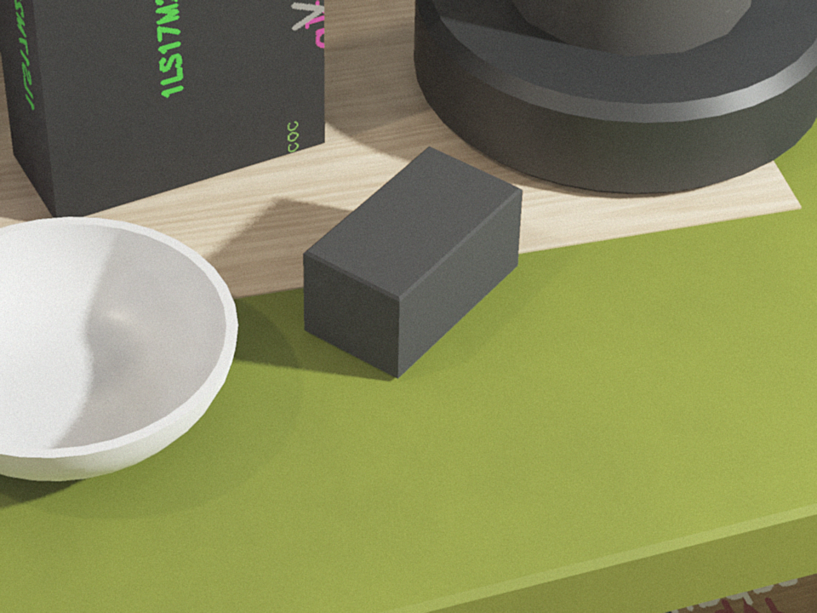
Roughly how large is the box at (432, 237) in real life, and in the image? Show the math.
Actual size ≈ 6.9 cm
Edges: (324, 340), (496, 178)
Apparent size = sqrt((496 - 324)^2 + (340 - 178)^2) = 236 px
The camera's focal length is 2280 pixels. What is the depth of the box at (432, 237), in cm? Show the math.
Distance from the camera = focal length * actual size / apparent size = 2280 * 6.9 / 236 = 66.7 cm
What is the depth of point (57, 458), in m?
0.58
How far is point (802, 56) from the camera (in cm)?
70.1
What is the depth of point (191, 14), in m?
0.66
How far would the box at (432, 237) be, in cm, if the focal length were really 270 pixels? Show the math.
Distance from the camera = focal length * actual size / apparent size = 270 * 6.9 / 236 = 7.9 cm
